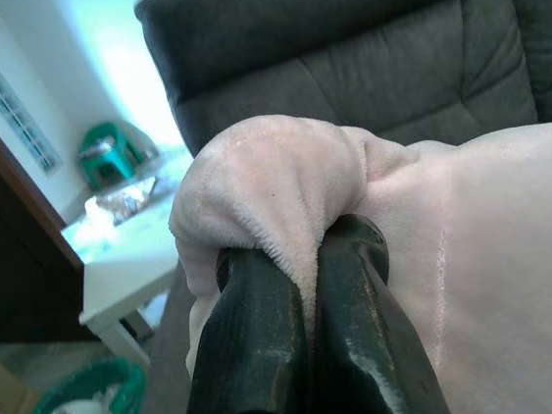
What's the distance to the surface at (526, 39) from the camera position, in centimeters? 79.4
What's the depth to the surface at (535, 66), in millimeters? 798
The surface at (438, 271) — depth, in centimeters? 10.1
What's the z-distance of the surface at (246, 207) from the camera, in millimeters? 73
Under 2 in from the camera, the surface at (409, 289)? no
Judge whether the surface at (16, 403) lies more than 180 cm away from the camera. no
